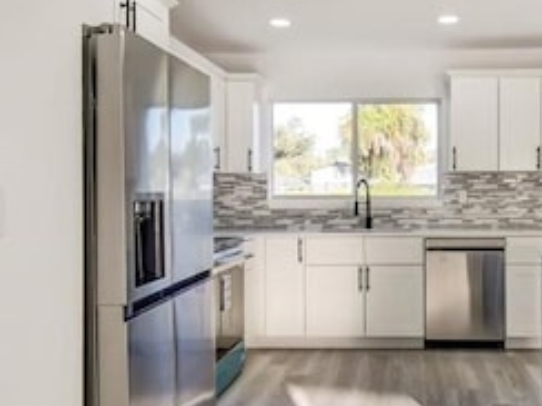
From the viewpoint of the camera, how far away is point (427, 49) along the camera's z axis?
16.0ft

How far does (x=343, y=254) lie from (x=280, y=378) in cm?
111

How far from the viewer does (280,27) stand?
446 cm

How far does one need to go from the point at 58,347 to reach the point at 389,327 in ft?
10.0

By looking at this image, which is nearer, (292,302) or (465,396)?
(465,396)

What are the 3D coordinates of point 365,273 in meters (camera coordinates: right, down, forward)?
(0.77, 0.56, 4.49)

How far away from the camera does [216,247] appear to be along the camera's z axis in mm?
4104

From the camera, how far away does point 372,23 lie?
4.23m

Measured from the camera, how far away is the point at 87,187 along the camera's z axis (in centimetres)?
201

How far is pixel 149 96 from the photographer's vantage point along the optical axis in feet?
7.11

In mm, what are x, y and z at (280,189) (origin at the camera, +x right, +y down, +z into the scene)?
(138, -112, 5252)

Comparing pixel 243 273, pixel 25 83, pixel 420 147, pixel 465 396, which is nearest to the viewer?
pixel 25 83

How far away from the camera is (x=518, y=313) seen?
4.24m

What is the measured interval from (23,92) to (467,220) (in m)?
3.97

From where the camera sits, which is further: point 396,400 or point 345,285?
point 345,285

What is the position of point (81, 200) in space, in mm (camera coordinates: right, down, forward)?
(-571, -4, 1988)

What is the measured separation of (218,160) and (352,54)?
147 cm

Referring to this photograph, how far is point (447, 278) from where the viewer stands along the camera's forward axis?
434cm

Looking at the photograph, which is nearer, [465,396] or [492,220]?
[465,396]

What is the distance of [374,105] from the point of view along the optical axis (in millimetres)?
5068

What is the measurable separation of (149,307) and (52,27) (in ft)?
3.16

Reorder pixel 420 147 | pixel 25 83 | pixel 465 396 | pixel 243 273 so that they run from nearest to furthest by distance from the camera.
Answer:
1. pixel 25 83
2. pixel 465 396
3. pixel 243 273
4. pixel 420 147

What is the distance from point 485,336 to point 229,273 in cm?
204
